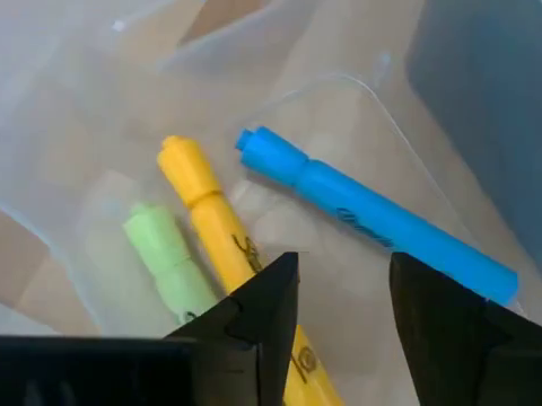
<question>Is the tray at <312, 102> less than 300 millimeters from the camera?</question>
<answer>Yes.</answer>
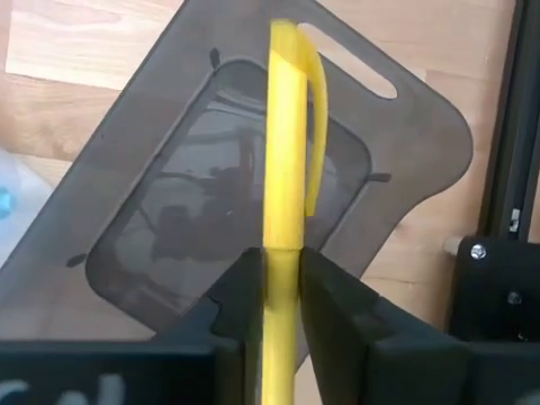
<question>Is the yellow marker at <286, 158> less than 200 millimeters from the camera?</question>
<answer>Yes.</answer>
